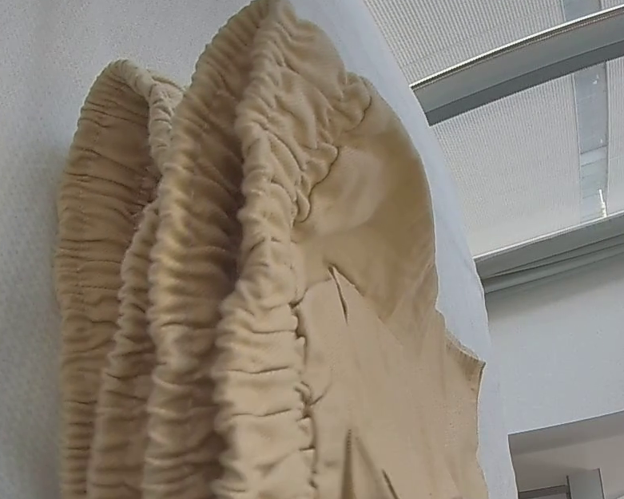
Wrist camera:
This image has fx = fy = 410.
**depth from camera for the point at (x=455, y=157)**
The point at (x=455, y=157) sits about 1.623 m away.

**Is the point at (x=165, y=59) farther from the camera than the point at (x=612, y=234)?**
no

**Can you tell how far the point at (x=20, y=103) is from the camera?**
It's about 0.091 m away.

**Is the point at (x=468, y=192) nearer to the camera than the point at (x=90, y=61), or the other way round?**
Pretty sure it's the point at (x=90, y=61).

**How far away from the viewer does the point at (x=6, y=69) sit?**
It's roughly 0.089 m from the lens.

